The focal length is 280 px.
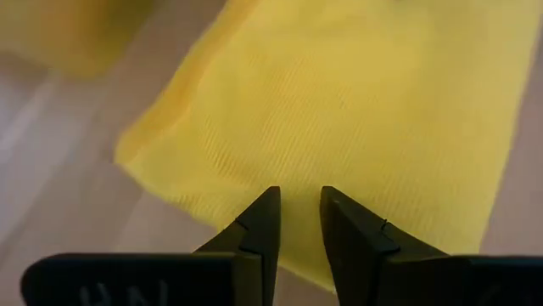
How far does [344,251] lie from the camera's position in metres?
0.078

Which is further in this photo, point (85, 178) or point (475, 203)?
point (85, 178)

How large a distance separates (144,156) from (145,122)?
0.067 ft

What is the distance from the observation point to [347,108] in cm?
13.2

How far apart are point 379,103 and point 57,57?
7.06 inches

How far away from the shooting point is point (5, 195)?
0.136 meters

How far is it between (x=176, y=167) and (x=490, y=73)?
0.522 feet

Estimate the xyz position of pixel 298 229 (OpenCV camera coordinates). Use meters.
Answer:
(0.010, 0.031, 0.115)

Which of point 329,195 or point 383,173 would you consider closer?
point 329,195

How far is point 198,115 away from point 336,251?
9.2 cm

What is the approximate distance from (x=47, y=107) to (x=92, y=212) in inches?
2.87

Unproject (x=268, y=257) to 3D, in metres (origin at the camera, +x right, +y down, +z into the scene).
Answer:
(-0.001, 0.026, 0.070)

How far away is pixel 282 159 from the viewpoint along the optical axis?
125mm

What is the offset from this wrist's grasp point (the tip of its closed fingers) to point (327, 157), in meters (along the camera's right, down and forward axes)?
(0.014, -0.018, 0.015)

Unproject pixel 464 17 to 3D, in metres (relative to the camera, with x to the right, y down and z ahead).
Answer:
(0.102, -0.074, 0.145)

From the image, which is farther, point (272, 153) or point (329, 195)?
point (272, 153)

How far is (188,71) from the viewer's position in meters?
0.149

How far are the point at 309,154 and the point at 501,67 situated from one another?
10.6 centimetres

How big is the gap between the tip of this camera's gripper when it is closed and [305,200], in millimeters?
10

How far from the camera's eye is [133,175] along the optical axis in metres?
0.128

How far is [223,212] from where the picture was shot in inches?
4.70

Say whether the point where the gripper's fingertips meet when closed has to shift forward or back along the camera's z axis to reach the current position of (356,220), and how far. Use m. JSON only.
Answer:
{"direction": "back", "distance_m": 0.033}

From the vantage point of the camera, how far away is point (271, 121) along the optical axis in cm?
13.1

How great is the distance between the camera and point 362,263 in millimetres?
66

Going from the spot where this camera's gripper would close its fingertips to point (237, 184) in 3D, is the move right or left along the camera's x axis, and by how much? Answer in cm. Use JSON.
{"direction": "left", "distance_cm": 2.6}
